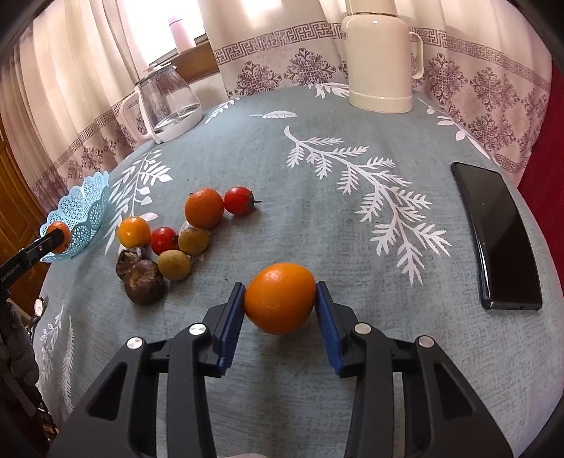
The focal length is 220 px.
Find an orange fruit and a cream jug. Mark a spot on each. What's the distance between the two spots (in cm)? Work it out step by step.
Orange fruit: pixel (281, 295), depth: about 10.1 cm
Cream jug: pixel (376, 62), depth: about 24.0 cm
Offset across the image: about 33.6 cm
Depth offset = 24.0 - 10.1 = 13.9 cm
Straight-line distance = sqrt(offset across the image^2 + depth offset^2) = sqrt(33.6^2 + 13.9^2) = 36.4 cm
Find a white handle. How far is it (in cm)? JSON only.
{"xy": [418, 75], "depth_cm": 26.6}
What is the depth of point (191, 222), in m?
0.187
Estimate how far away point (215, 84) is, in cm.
56.1
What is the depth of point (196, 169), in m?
0.292
